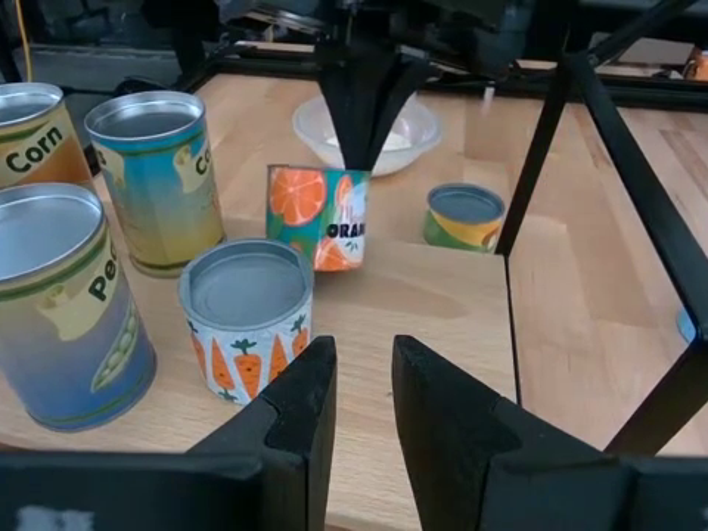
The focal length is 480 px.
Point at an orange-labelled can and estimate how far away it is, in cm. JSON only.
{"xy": [317, 217], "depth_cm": 26.3}
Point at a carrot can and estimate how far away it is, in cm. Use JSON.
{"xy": [247, 317], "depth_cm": 21.6}
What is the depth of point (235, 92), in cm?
69.4
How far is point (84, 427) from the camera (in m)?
0.225
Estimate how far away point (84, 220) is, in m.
0.196
